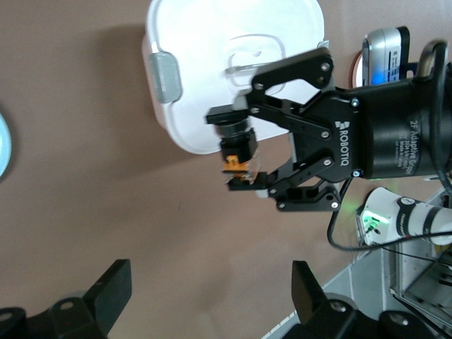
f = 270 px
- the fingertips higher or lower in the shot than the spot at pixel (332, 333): Higher
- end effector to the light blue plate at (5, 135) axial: 24.4 centimetres
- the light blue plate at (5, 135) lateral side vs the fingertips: Left
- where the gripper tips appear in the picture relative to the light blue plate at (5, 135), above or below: Below
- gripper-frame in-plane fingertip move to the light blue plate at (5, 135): Left: 31.8 centimetres, up: 9.5 centimetres
